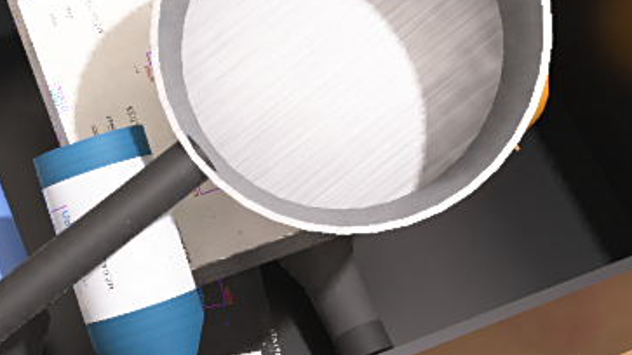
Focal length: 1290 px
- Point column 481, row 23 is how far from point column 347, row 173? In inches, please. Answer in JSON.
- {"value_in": 3.9}
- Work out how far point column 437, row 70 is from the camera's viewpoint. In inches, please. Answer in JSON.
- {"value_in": 25.7}
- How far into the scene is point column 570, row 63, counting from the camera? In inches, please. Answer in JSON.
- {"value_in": 32.4}
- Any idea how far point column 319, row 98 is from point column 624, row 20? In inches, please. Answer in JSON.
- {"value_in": 8.1}
